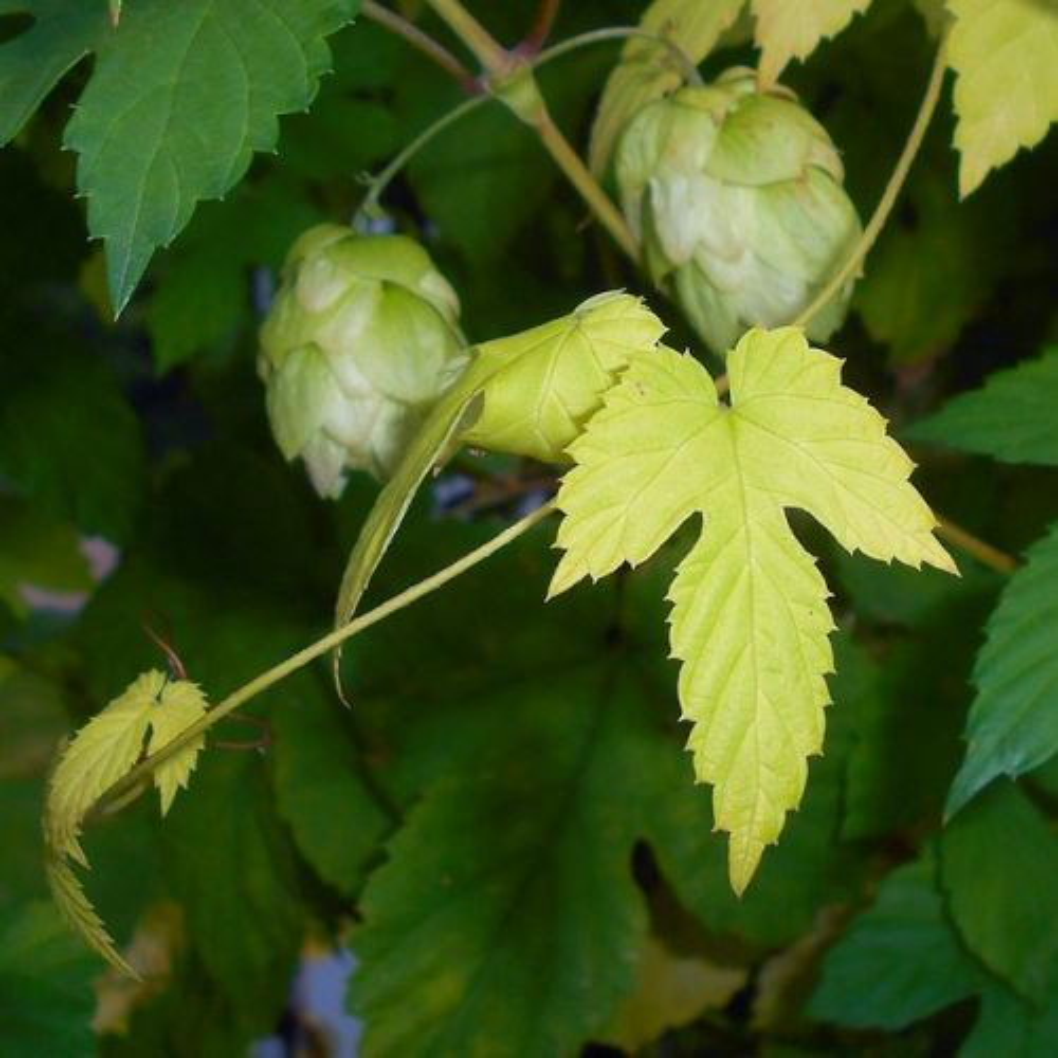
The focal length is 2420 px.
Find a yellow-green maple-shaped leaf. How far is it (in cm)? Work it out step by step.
Position in the image: (741, 549)
Endpoints: (741, 341), (745, 883)
Size in pixels = √((745 - 741)² + (883 - 341)²) = 542 px
True size ≈ 6.0 cm
Depth = focal length × true size / size in pixels = 2420 × 6.0 / 542 = 26.8 cm
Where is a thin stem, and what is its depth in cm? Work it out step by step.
Position in the image: (318, 650)
Endpoints: (94, 811), (551, 502)
Size in pixels = √((551 - 94)² + (811 - 502)²) = 552 px
True size ≈ 6.6 cm
Depth = focal length × true size / size in pixels = 2420 × 6.6 / 552 = 28.9 cm
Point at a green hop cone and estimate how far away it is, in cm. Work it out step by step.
Position in the image: (737, 206)
Endpoints: (680, 89), (817, 339)
Size in pixels = √((817 - 680)² + (339 - 89)²) = 285 px
True size ≈ 3.7 cm
Depth = focal length × true size / size in pixels = 2420 × 3.7 / 285 = 31.4 cm
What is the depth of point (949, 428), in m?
0.35
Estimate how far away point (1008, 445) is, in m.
0.34
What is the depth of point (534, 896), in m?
0.41
